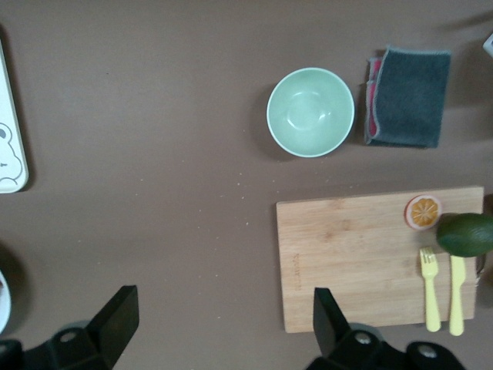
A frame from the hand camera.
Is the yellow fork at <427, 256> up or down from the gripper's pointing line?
In the end effector's frame, the vertical direction toward the yellow fork at <427, 256> is down.
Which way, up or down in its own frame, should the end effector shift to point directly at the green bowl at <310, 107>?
In the tool frame, pointing straight at the green bowl at <310, 107> requires the gripper to move up.
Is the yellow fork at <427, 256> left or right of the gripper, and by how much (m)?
Approximately 0.306 meters right.
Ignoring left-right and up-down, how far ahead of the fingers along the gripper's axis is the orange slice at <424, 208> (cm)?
30.3 centimeters along the approach axis.
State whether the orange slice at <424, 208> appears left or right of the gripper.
Right, as far as I can tell.
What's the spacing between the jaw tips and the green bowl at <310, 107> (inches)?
Around 13.6 inches to the green bowl at <310, 107>.
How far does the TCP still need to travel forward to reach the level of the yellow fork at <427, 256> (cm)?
Around 30.9 centimeters forward.
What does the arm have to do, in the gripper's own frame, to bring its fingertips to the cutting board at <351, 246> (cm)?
Measured from the fingertips in gripper coordinates, the cutting board at <351, 246> lies 18.3 centimeters right, 7.6 centimeters down and 31.6 centimeters forward.
